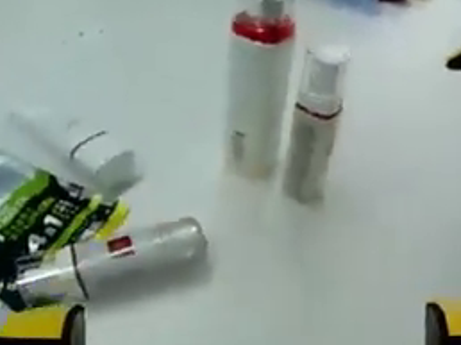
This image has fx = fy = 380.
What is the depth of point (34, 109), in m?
0.365
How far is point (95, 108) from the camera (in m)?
0.381
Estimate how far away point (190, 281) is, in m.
0.231
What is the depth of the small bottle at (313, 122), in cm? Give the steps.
Physical size ≈ 2.9 cm
Edge pixels: (294, 118), (336, 127)
Size in pixels = √((336 - 294)² + (127 - 118)²) = 43 px
Depth = focal length · physical size / size in pixels = 380 · 2.9 / 43 = 25.6 cm
